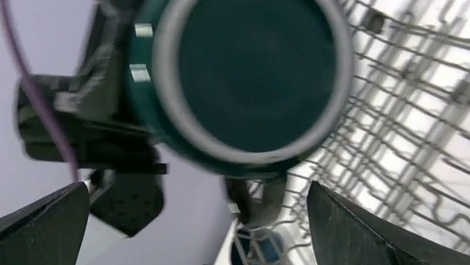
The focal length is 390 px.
Question: Compute the depth of the dish rack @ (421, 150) in camera coordinates. Answer in a sentence.
Answer: The dish rack has a depth from the camera of 443 millimeters.

Question: What is the depth gap between the gripper fingertips and the dark teal mug @ (240, 60), along the approach direction only? Answer in a sentence.
Answer: The gripper's remaining advance to be level with the dark teal mug @ (240, 60) is 26 millimeters.

Question: left or right for the dark teal mug @ (240, 60)
Answer in a sentence.
Answer: Relative to the end effector, the dark teal mug @ (240, 60) falls on the right.

Question: Give me the side offset to the dish rack, measured from the fingertips. Answer in a sentence.
Answer: To line the gripper up with the dish rack, it needs to move 248 millimeters to the right.

